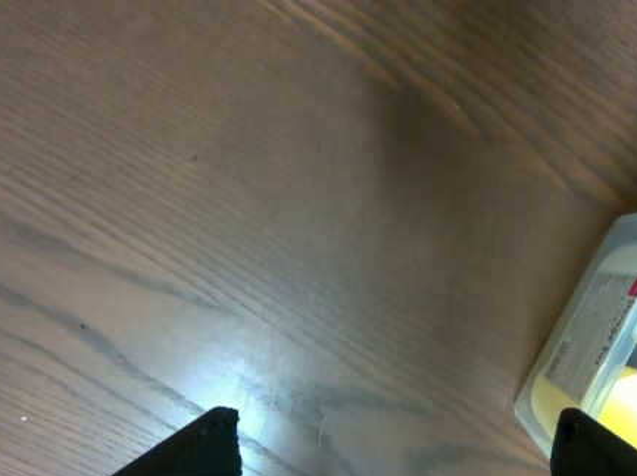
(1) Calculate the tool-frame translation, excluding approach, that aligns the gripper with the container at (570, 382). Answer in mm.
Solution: The gripper should go 104 millimeters to the right and 108 millimeters down.
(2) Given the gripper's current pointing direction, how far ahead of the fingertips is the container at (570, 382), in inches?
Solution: 5.7 inches forward.
